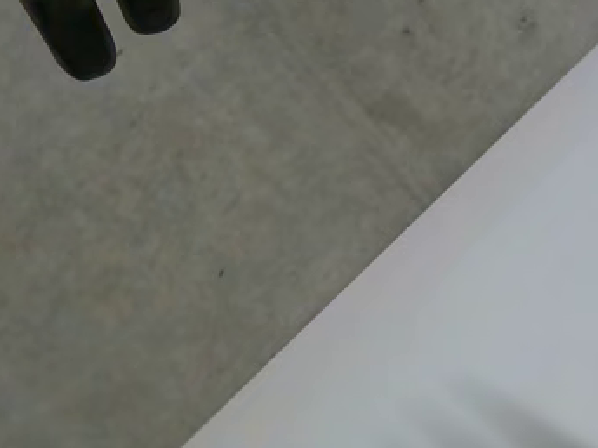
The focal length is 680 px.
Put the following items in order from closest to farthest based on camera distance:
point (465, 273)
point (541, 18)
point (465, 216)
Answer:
1. point (465, 273)
2. point (465, 216)
3. point (541, 18)

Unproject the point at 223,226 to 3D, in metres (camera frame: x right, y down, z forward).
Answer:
(-0.073, 0.003, 0.682)

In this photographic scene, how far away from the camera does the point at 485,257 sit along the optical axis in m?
0.502

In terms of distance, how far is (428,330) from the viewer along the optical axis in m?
0.479

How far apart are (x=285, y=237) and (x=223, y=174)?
0.088 metres

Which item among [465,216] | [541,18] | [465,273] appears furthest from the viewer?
[541,18]

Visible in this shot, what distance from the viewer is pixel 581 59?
73.6 centimetres

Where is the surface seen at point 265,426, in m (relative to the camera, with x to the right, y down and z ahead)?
(-0.027, 0.167, 0.563)

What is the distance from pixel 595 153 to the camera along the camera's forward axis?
0.503 meters

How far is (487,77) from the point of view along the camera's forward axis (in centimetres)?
72.3

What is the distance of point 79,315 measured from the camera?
0.663 m

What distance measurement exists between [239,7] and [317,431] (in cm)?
40.8

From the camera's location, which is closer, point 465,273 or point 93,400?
point 465,273

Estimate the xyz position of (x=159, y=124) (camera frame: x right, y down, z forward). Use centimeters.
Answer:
(-13.2, -9.5, 66.3)

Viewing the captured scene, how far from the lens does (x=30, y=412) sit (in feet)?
2.170

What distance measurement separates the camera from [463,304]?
46.9cm

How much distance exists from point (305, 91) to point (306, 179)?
89mm

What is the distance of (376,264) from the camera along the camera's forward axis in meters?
0.696

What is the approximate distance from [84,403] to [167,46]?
1.154 ft

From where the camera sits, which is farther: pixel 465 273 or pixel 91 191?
pixel 91 191

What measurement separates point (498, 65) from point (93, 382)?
527 millimetres

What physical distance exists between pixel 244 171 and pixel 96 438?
0.975ft
